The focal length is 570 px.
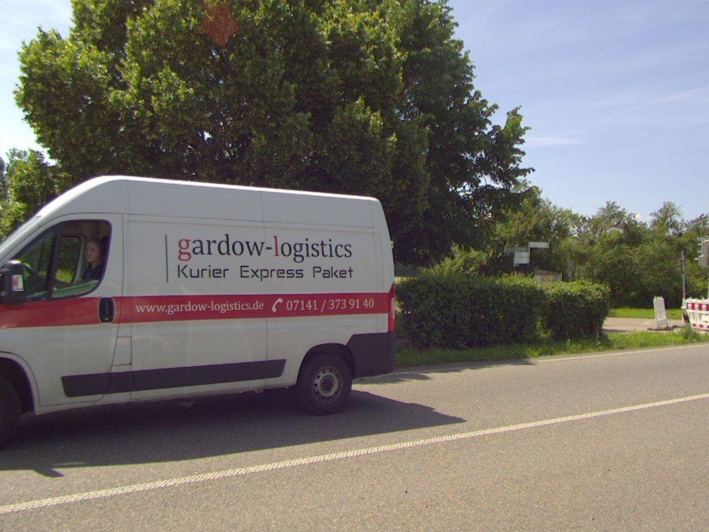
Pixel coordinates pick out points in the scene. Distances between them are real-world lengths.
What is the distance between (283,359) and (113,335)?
180 centimetres

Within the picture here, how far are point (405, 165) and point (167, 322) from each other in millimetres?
10156

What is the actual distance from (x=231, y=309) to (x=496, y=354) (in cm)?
791

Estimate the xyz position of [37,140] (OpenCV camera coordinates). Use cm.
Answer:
(-652, -247, 1137)

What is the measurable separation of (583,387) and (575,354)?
14.2 feet

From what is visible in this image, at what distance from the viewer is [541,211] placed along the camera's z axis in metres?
32.7

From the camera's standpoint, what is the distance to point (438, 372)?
31.4ft

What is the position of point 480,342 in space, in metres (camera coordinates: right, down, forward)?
(2.92, 1.73, 13.67)

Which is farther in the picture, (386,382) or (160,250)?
(386,382)

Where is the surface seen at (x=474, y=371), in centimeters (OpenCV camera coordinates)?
(197, 168, 964)

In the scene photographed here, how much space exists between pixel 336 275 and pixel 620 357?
26.5 feet

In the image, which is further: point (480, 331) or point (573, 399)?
point (480, 331)

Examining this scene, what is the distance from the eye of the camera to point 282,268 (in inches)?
243

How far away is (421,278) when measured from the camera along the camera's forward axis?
7.28m

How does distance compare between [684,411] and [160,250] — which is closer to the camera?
[160,250]

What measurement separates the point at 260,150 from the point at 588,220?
3390cm

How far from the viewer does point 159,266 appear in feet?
19.7

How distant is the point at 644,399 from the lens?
25.0ft

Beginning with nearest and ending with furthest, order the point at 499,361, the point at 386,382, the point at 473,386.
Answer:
the point at 386,382, the point at 473,386, the point at 499,361

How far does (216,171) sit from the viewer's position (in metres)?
11.3

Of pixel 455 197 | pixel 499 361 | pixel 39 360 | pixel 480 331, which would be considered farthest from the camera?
pixel 455 197

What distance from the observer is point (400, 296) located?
7.08 m

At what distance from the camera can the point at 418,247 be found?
7.28 metres
